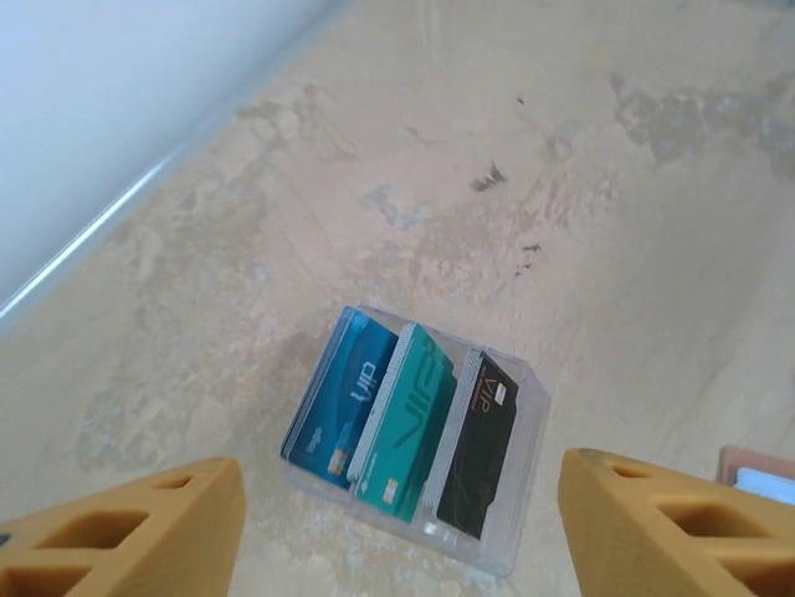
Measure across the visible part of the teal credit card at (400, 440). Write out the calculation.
Real size ≈ 9.1 cm
Edge pixels: (375, 507), (436, 345)
Size in pixels = √((436 − 375)² + (507 − 345)²) = 173 px
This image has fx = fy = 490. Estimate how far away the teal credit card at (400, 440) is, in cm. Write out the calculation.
Depth = focal length × real size / size in pixels = 490 × 9.1 / 173 = 25.8 cm
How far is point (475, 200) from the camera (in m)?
0.387
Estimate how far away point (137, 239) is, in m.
0.419
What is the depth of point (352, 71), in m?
0.496
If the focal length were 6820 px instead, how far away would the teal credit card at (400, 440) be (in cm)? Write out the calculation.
Depth = focal length × real size / size in pixels = 6820 × 9.1 / 173 = 358.7 cm
